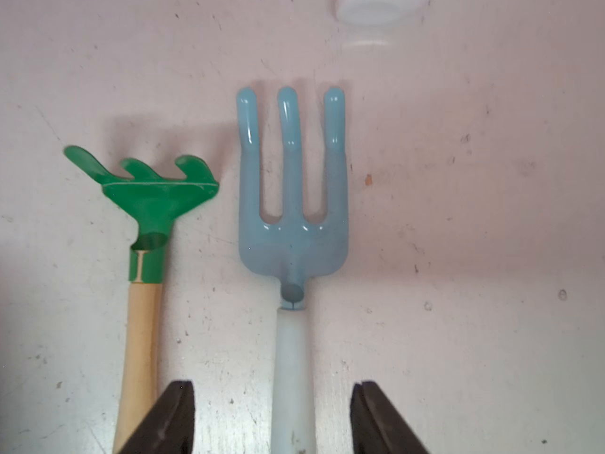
What distance separates the surface at (148, 3) from the camera? The z-distance from the camera to the surface at (148, 3) is 19.6 cm.
Give the depth of the surface at (487, 117) relative to the camera. From where the picture was taken, the surface at (487, 117) is about 20.2 cm away.
Checking: how far is the surface at (364, 92) from my camera right now? The distance between the camera and the surface at (364, 92) comes out to 19.9 cm.
is the surface at (395, 403) closer than 50 cm to the camera yes
I'm wondering how far the surface at (93, 286) is from the surface at (395, 403). distance from the surface at (395, 403) to the surface at (93, 286) is roughly 18.8 cm
What's the range from the camera to the surface at (585, 266)? The distance between the lens and the surface at (585, 266) is 20.0 cm.
need distance the surface at (595, 139) to the surface at (148, 3) Going straight from the surface at (595, 139) to the surface at (148, 3) covers 29.0 cm.
How far from the camera would you say the surface at (595, 139) is? The depth of the surface at (595, 139) is 20.5 cm.
